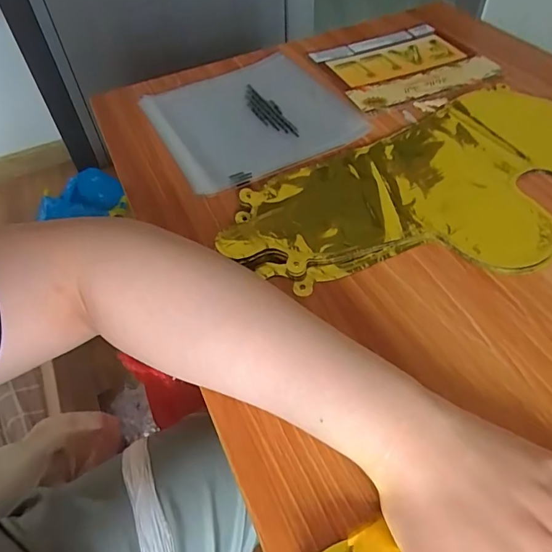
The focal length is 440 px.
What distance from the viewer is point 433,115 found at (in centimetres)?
47.9

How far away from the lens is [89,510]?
44.0cm

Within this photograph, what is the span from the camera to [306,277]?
1.171 ft

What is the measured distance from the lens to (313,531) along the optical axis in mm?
247

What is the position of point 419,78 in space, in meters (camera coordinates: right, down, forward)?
(0.172, -0.237, 0.527)

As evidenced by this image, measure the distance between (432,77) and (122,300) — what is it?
455 mm

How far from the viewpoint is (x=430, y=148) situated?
444 millimetres

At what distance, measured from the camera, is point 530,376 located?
29.7 cm

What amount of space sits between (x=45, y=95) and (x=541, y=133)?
5.110 feet

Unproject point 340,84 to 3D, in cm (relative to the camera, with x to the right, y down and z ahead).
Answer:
(7.9, -23.5, 53.8)

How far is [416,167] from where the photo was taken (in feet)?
1.405

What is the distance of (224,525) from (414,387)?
31.3 centimetres

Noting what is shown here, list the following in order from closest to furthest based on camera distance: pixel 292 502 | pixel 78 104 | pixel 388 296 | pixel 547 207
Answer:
1. pixel 292 502
2. pixel 388 296
3. pixel 547 207
4. pixel 78 104

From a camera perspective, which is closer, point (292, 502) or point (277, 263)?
point (292, 502)

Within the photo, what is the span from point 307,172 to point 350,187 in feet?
0.141

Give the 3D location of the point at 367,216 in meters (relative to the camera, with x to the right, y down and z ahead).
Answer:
(0.088, -0.058, 0.427)

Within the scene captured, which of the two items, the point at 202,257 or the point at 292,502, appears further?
the point at 202,257

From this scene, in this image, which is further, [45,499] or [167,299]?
[45,499]

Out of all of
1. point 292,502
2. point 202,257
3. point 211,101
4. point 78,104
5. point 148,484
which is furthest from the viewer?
point 78,104

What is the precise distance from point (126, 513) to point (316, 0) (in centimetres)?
175.7

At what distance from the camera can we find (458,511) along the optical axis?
0.703 ft

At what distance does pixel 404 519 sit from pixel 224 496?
284 millimetres

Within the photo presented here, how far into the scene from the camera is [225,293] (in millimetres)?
279
